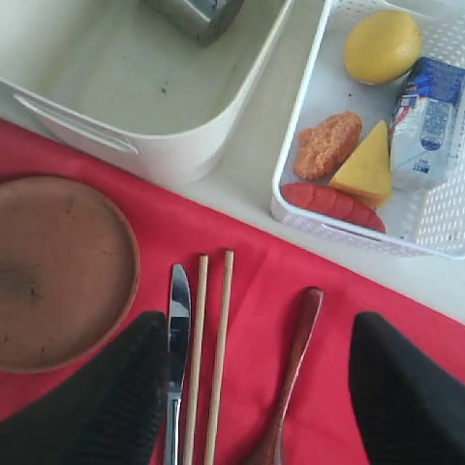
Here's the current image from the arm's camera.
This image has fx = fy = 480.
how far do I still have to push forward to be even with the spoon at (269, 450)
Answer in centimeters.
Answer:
The spoon at (269, 450) is 17.1 cm ahead.
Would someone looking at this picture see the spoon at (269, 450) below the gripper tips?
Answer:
Yes.
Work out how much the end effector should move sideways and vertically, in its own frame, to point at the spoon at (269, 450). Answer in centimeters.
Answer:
Shift 1.0 cm right and 21.5 cm down.
